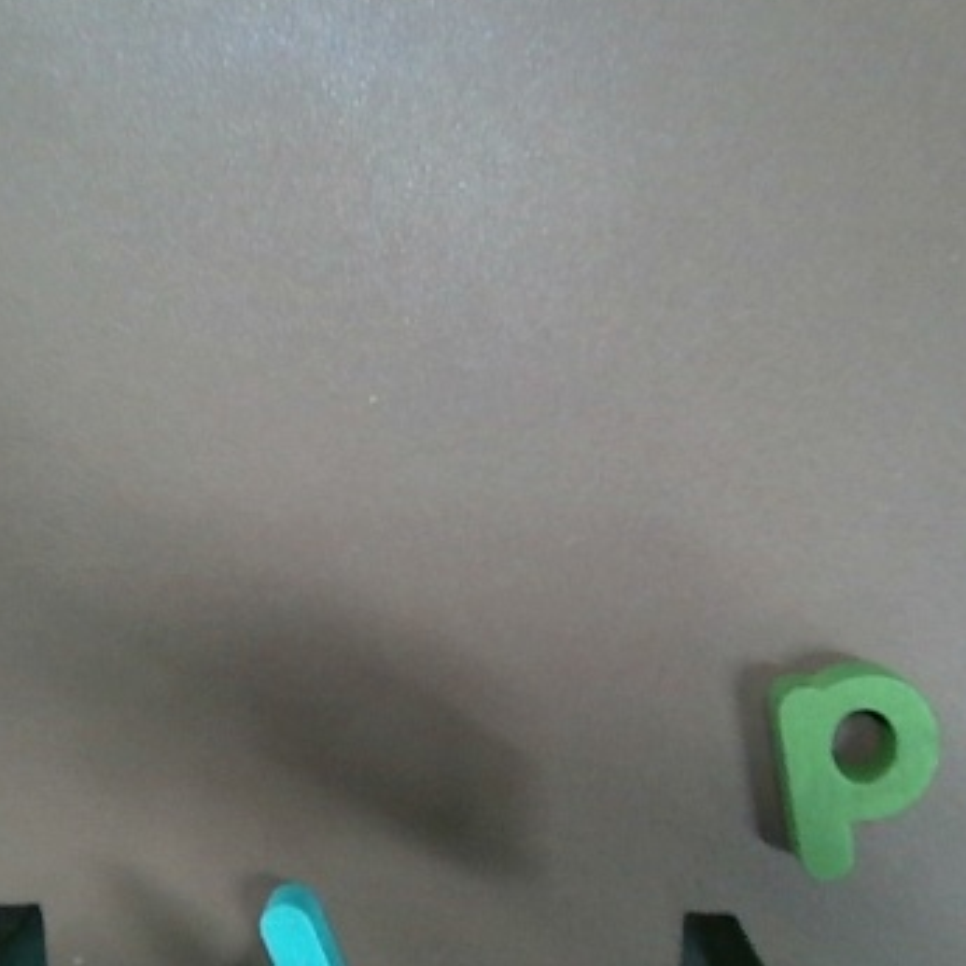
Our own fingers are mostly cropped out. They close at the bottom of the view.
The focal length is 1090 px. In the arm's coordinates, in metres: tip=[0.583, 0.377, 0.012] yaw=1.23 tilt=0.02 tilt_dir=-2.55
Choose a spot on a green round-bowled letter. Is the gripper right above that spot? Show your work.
Green round-bowled letter: at (824, 793)
Where the gripper would land: (380, 886)
Error right in the picture ~ 0.071 m
Error up in the picture ~ 0.018 m
Picture right, in the arm's axes = (cos(yaw), sin(yaw)) = (cos(1.23), sin(1.23)) = (0.334, 0.942)
Picture up, in the arm's axes = (-sin(yaw), cos(yaw)) = (-0.942, 0.334)
Move = error right * picture right + error up * picture up = 0.071 * (0.334, 0.942) + 0.018 * (-0.942, 0.334) = (0.007, 0.073) m
New position = tip + move = (0.583, 0.377) + (0.007, 0.073) = (0.590, 0.450) m
Length of the move = sqrt(0.007**2 + 0.073**2) = 0.073 m
Lined up (within 0.02 m)? 0.073 >= 0.02, so no
